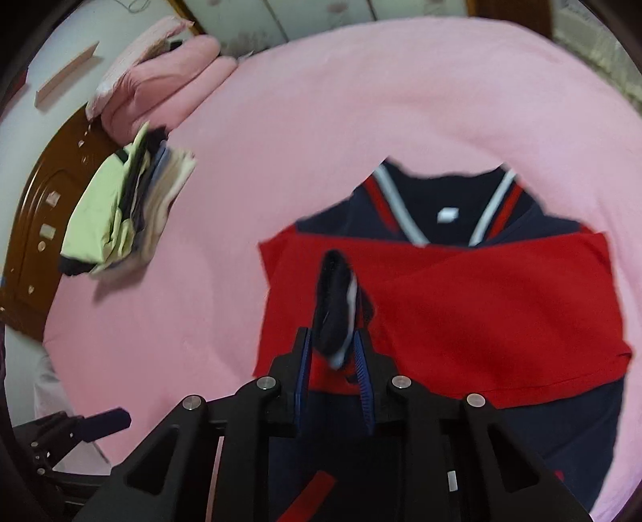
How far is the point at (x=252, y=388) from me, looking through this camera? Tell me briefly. Close to 0.073 m.
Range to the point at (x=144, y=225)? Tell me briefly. 0.316 m or so.
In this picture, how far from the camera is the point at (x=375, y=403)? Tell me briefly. About 0.069 m from the camera.
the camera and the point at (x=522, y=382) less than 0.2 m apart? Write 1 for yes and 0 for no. 1
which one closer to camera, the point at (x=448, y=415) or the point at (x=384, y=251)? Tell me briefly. The point at (x=448, y=415) is closest.
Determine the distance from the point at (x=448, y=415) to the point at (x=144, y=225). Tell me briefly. My estimate is 0.438 m.
